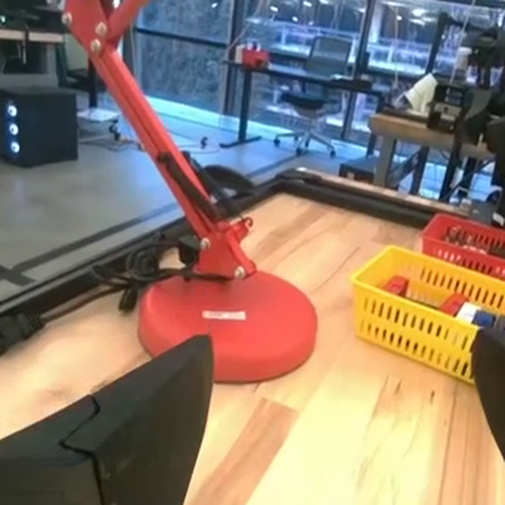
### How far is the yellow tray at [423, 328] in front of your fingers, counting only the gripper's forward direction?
roughly 24.8 centimetres

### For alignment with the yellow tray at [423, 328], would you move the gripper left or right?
right

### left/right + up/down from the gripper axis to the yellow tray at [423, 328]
right by 8.3 centimetres / down by 12.3 centimetres

